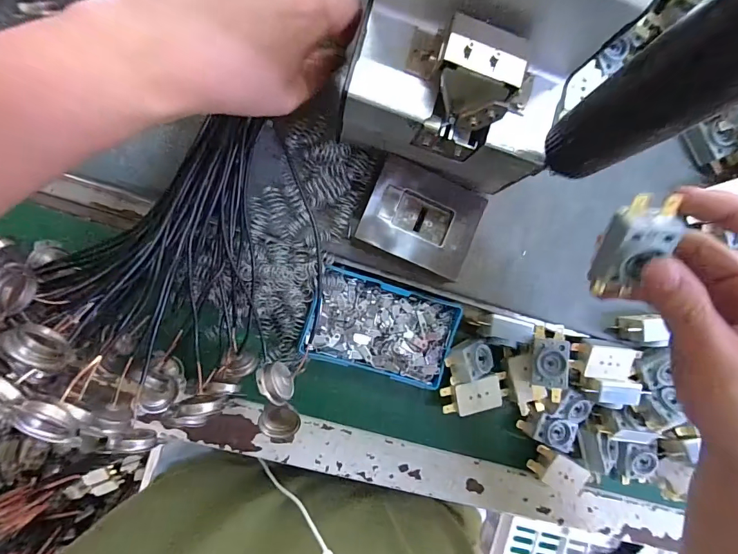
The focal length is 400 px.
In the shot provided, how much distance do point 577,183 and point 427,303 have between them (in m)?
0.16

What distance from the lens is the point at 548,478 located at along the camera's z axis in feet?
1.09

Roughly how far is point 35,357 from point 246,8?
7.74 inches

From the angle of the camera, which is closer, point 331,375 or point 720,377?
point 720,377

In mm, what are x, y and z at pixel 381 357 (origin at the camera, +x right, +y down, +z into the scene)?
(10, 63, 314)

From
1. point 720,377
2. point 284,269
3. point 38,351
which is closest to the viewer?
point 720,377

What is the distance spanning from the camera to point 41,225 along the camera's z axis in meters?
0.32

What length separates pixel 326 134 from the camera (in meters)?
0.29

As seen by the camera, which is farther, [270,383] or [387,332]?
[387,332]

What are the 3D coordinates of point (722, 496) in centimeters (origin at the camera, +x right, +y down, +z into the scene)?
(19.6, 12.2, 21.7)

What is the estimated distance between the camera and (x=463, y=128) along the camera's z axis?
0.776ft

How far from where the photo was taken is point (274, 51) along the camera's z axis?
0.672 feet

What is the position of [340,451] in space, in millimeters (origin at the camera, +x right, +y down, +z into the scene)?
(-23, 142, 329)

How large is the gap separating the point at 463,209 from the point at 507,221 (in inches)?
1.99

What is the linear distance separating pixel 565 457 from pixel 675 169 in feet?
0.87

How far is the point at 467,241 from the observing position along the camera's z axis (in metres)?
0.29

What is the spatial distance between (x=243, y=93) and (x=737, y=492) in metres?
0.34

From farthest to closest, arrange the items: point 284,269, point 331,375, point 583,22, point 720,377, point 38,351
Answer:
point 331,375 > point 284,269 > point 583,22 > point 38,351 > point 720,377

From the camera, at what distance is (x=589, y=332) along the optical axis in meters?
0.33

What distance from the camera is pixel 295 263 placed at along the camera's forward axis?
11.73 inches

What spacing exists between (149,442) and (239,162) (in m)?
0.19

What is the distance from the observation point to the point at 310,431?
326 millimetres

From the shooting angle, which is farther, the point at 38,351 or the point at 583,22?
the point at 583,22
